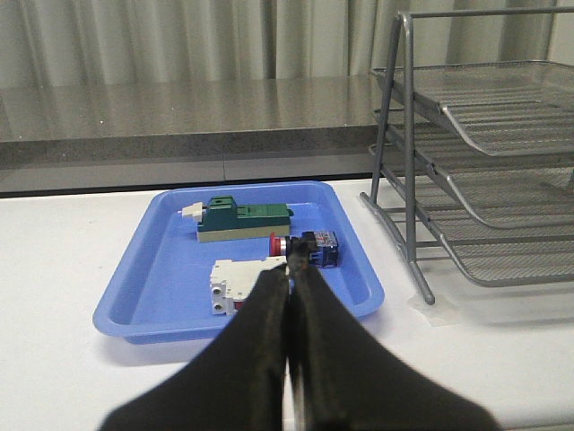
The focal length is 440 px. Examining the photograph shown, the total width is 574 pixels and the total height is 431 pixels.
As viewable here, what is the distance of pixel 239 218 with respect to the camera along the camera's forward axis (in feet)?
1.836

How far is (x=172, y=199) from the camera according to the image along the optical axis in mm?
649

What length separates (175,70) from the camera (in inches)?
51.16

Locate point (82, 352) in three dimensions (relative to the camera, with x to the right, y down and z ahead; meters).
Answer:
(-0.183, 0.139, 0.395)

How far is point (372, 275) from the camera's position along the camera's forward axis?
0.435 metres

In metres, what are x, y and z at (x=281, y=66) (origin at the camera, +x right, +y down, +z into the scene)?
(-0.020, -0.381, 1.305)

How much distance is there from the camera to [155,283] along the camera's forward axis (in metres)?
0.484

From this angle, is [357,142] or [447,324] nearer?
[447,324]

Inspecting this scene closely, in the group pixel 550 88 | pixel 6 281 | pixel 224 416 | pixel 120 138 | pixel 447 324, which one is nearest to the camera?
pixel 224 416

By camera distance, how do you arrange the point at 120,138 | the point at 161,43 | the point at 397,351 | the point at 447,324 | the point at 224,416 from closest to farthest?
1. the point at 224,416
2. the point at 397,351
3. the point at 447,324
4. the point at 120,138
5. the point at 161,43

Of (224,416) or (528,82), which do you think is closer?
(224,416)

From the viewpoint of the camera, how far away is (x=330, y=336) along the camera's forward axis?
8.3cm

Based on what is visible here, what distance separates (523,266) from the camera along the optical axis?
470 millimetres

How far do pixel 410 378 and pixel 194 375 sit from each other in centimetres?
3.4

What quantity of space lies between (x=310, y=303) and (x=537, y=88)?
2.238ft

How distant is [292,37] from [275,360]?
129.8 centimetres

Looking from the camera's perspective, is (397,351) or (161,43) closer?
(397,351)

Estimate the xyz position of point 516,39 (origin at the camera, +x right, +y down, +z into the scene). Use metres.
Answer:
(0.692, -0.472, 1.345)

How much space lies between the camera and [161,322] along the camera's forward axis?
422 mm

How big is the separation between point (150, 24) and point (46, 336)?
40.60 inches

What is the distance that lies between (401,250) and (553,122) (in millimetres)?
213

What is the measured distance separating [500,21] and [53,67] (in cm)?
130.5

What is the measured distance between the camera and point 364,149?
29.57 inches
